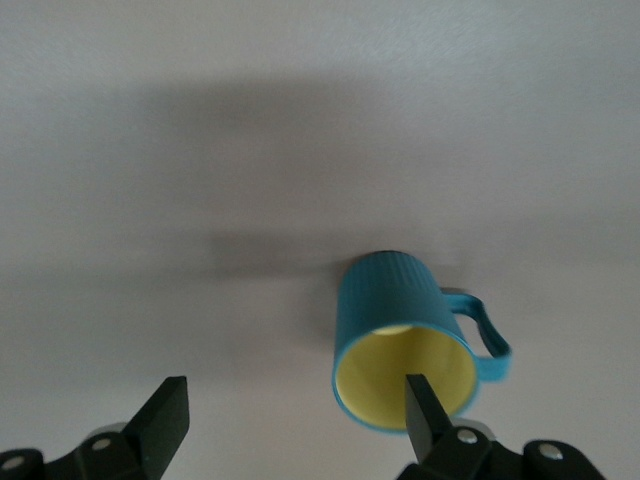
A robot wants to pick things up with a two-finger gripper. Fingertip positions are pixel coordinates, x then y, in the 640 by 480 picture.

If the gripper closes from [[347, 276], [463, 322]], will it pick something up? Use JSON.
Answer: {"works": false, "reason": "finger_hits_object"}

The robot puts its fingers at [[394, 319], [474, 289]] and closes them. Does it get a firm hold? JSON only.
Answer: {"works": false, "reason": "slips"}

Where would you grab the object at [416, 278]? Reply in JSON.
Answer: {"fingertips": [[321, 330], [434, 396]]}

